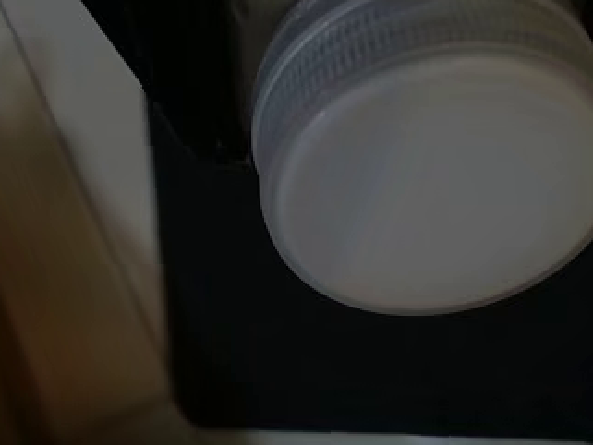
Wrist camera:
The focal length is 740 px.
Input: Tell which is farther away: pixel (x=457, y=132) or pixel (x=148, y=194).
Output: pixel (x=148, y=194)
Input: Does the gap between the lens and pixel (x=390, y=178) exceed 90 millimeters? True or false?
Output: false
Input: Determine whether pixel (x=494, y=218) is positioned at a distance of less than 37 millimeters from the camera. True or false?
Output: false
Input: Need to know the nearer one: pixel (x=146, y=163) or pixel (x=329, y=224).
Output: pixel (x=329, y=224)
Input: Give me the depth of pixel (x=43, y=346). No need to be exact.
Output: 892 millimeters
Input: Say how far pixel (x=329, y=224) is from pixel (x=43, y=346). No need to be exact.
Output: 889 millimeters
